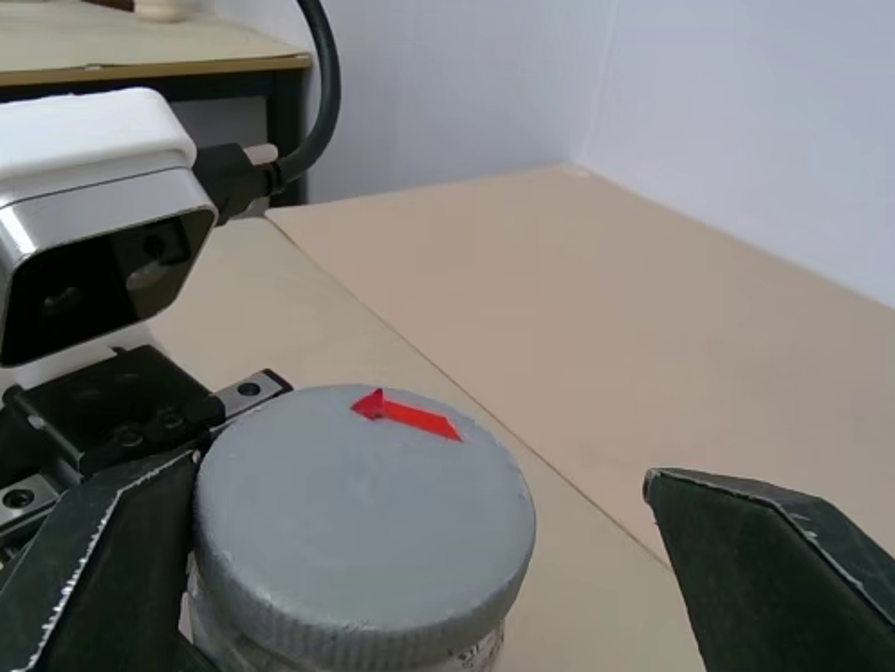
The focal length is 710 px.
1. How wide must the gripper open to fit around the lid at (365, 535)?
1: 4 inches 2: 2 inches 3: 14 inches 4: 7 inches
2
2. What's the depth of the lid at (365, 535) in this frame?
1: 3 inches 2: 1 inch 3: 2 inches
1
